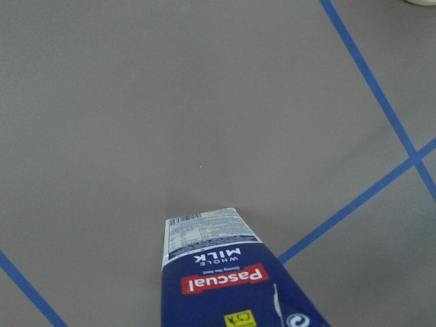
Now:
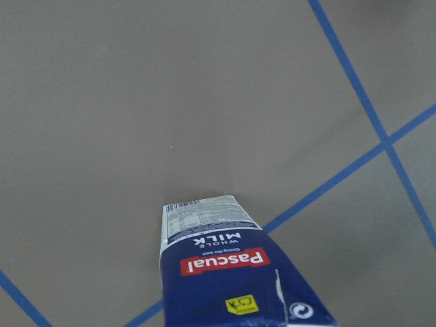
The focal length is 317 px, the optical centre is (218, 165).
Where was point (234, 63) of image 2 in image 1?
out of view
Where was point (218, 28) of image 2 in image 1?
out of view
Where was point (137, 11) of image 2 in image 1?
out of view
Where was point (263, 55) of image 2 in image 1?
out of view
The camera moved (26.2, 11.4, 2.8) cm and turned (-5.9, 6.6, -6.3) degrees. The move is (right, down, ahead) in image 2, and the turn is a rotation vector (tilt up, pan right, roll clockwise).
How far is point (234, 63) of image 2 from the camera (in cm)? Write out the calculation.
Match in image 1: out of view, so can't triangulate
Depth by eye ≈ 30.6 cm
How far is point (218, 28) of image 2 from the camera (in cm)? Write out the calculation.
Match in image 1: out of view, so can't triangulate
Depth by eye ≈ 29.9 cm
